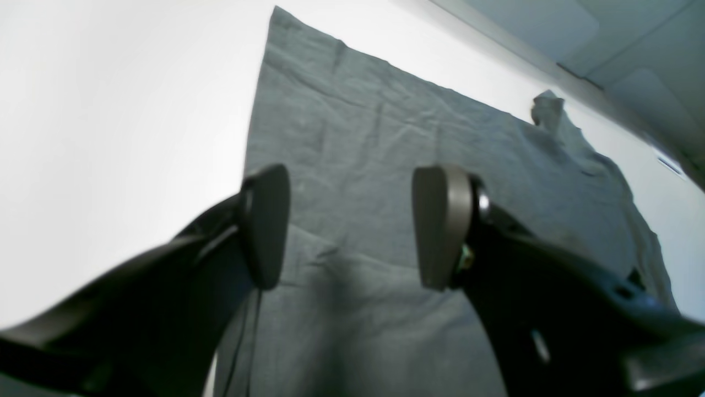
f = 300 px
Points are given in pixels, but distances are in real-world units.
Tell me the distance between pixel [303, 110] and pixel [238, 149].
6.8 cm.
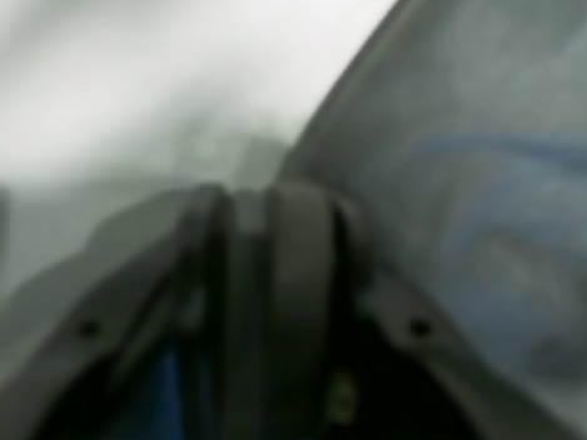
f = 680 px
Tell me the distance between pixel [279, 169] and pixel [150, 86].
2.7 cm.
